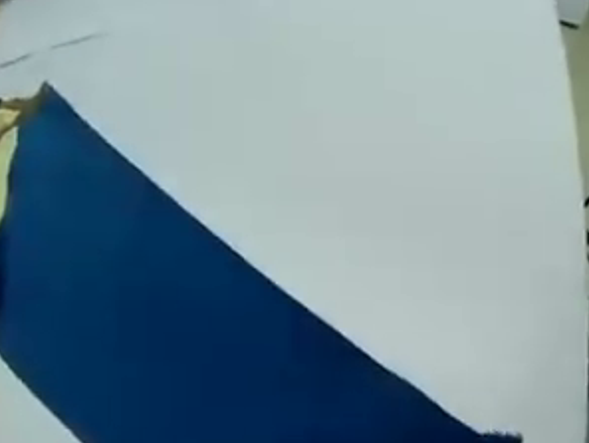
Is pixel (68, 306) more distant from the camera than 30 centimetres? (yes/no)
No
Which one is less deep in the scene, pixel (290, 263) or pixel (512, 28)?
Pixel (290, 263)
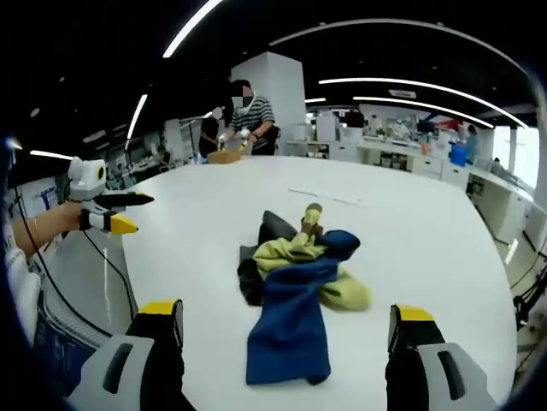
Is pixel (209, 332) more distant from the camera than 29 centimetres? (yes/no)
No
Which one is less deep in the scene, pixel (320, 122) or pixel (298, 99)?
Pixel (320, 122)
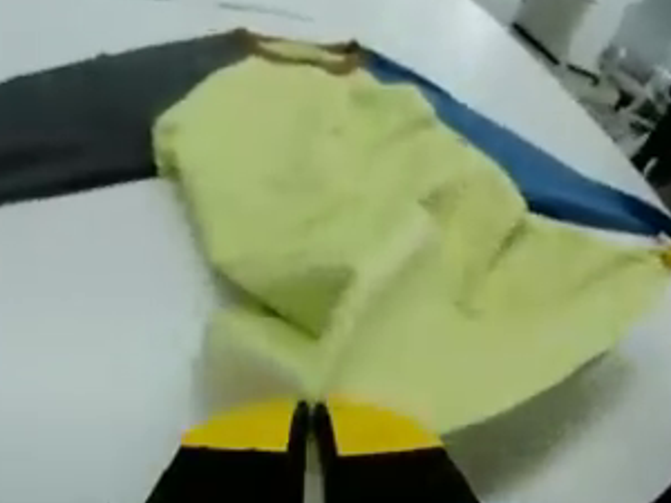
Is pixel (555, 50) more distant from the camera than 170 centimetres? (yes/no)
Yes
Which one is less deep in the scene, pixel (195, 99) or pixel (3, 171)?
Pixel (3, 171)
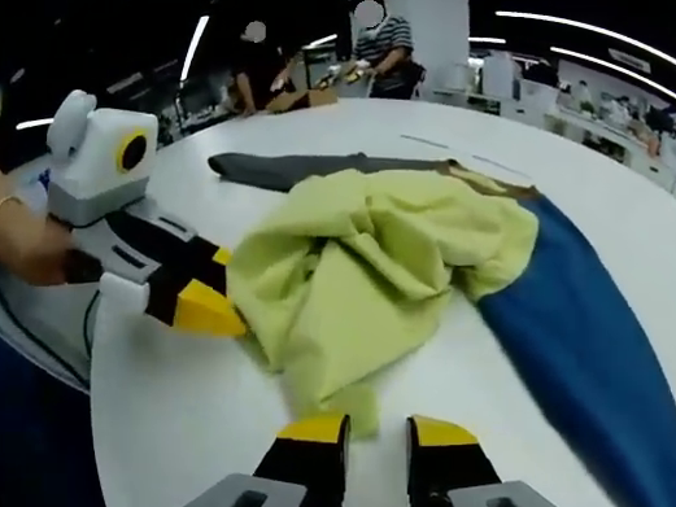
Is pixel (330, 389) more distant from the camera than 4.7 centimetres? (yes/no)
Yes
Which one is less deep in the scene, pixel (287, 380) or pixel (152, 217)?
Pixel (287, 380)
